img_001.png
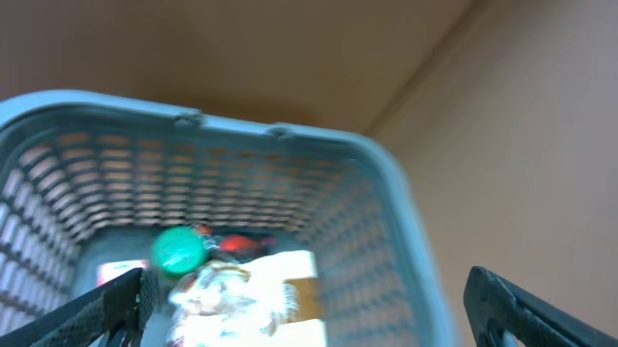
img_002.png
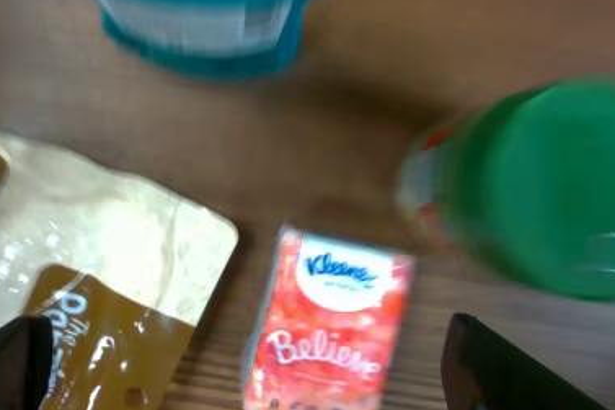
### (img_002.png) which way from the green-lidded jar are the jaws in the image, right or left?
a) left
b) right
a

